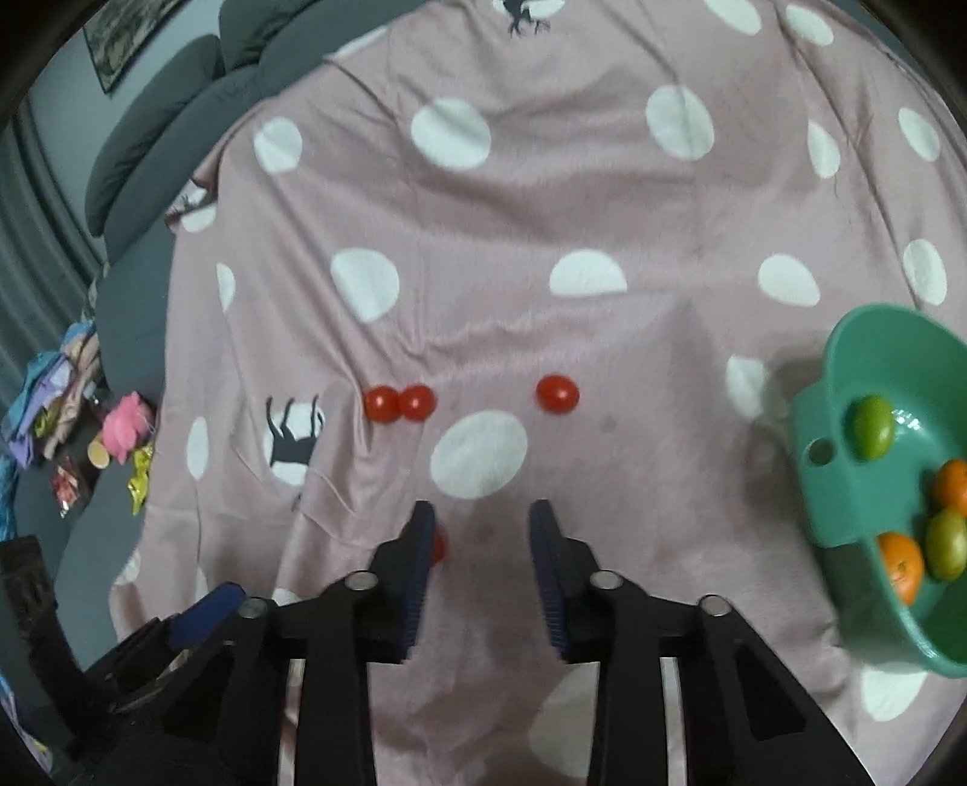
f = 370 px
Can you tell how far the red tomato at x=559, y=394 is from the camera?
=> about 9 in
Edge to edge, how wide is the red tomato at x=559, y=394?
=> about 1 in
